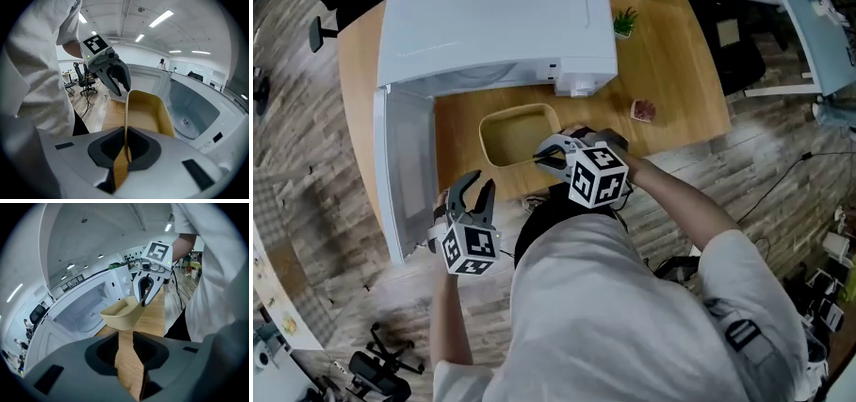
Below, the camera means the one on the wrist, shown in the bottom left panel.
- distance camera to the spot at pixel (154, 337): 69 mm.
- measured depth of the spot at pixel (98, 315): 350 mm.
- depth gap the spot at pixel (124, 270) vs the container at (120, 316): 156 mm.
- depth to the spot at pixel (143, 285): 196 mm.
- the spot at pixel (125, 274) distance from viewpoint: 290 mm.
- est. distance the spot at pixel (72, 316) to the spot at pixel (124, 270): 477 mm.
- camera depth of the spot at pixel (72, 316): 350 mm.
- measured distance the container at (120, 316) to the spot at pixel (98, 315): 284 mm.
